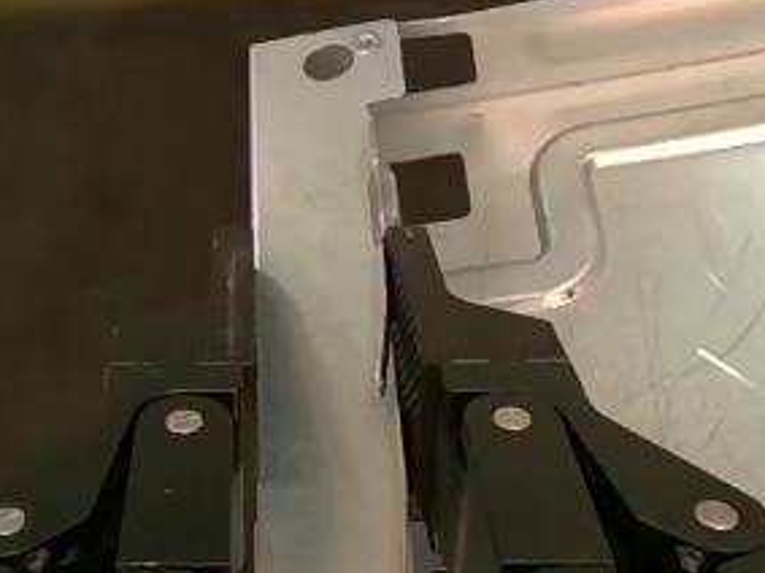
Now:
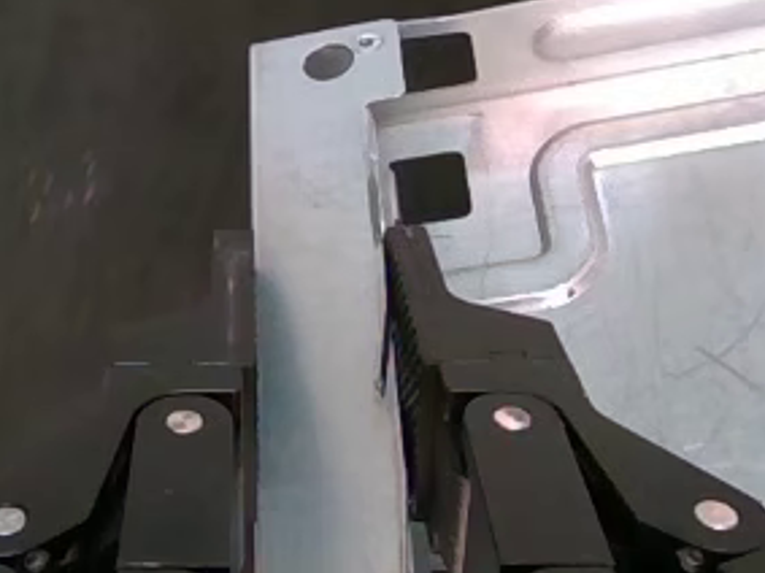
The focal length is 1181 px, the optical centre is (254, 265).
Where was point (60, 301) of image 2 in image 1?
[17, 319]
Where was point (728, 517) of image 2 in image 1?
on the gripper
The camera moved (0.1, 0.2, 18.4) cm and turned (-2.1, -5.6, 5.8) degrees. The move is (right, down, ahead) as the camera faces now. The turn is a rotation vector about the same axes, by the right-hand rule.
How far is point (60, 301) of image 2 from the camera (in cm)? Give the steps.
Match in image 1: (17, 319)
Lens distortion: small
Corrected for the turn = (17, 319) rotated by (2.1, 5.6, -5.8) degrees = (140, 293)
Disparity in x = 140 - 60 = 80 px
Pixels from centre = 140 - 254 = -114 px
Depth = (focal length * move right - pixels from centre * move ahead) / disparity = (1181 * 0.1 - (-114) * 18.4) / 80 = (118.1 - (-2097.6)) / 80 = 2215.7 / 80 = 27.7 cm
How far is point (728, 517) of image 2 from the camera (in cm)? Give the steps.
Match in image 1: it moves with the camera, so can't triangulate
Depth by eye: about 10.6 cm
